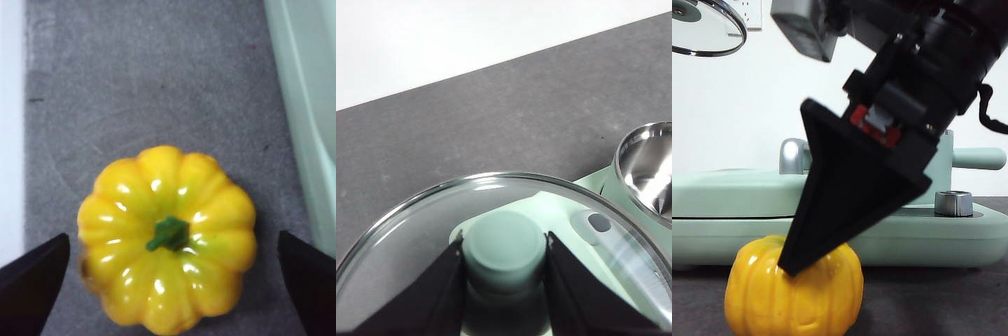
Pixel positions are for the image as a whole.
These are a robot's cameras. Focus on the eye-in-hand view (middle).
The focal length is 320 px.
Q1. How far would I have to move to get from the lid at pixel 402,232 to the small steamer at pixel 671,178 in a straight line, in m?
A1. About 0.363m, straight-line.

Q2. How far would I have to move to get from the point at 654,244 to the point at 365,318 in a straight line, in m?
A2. About 0.141m, straight-line.

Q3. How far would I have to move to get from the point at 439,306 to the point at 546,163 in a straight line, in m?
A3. About 0.454m, straight-line.

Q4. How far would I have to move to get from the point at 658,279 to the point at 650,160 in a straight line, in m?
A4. About 0.276m, straight-line.

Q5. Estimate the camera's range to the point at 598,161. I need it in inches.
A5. Approximately 20.8in.

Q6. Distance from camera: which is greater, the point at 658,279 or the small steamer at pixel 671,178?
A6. The small steamer at pixel 671,178.

